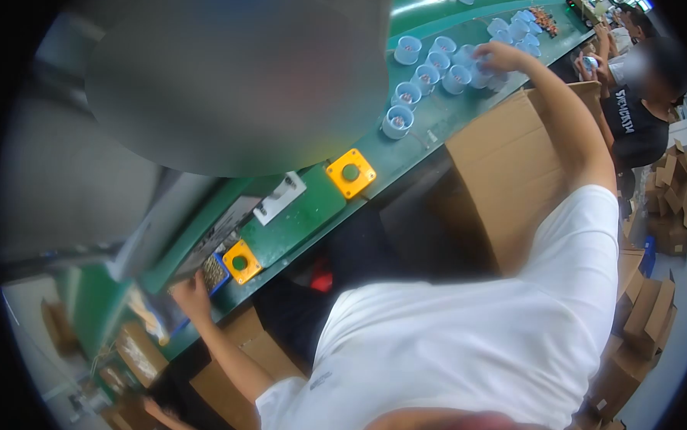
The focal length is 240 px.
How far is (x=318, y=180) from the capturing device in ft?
1.307

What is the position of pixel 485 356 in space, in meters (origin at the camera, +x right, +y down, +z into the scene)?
(0.137, 0.138, 0.170)

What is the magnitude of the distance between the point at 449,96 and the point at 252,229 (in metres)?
0.502

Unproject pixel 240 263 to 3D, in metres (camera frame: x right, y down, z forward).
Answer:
(-0.195, 0.090, 0.410)

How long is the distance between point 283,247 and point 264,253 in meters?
0.039

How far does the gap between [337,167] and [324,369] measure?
1.087ft

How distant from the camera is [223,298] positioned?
476 millimetres

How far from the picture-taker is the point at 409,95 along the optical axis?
42.2 cm

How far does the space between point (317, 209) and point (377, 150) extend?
0.169 meters

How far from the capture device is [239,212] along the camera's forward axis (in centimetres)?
13.9

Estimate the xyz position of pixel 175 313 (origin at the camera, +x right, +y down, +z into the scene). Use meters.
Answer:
(-0.447, 0.252, 0.464)

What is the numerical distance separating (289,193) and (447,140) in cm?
33.1

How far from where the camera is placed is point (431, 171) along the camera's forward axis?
1218mm

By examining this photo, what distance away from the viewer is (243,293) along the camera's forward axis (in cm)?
47.5

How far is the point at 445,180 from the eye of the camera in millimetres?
1147

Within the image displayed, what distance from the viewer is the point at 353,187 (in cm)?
40.1

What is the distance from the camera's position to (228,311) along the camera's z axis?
48.1 cm
